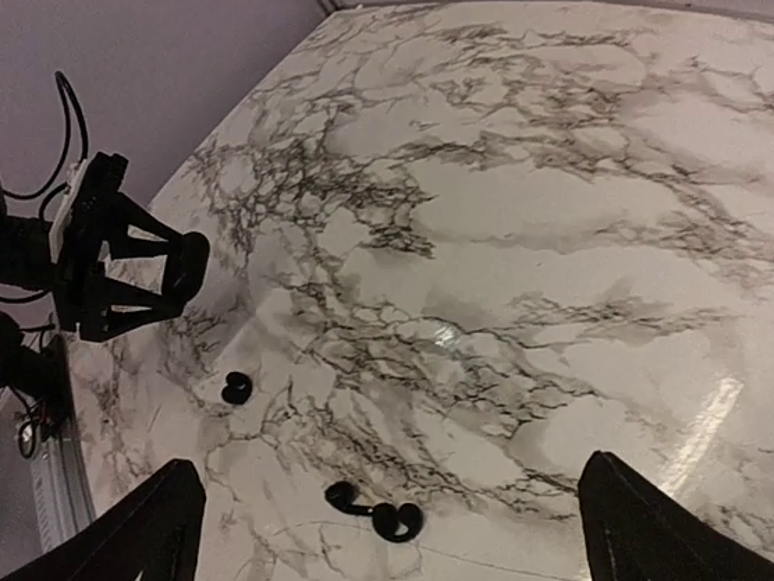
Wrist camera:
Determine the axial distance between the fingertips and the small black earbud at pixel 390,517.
81 millimeters
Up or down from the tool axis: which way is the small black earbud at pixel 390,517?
down
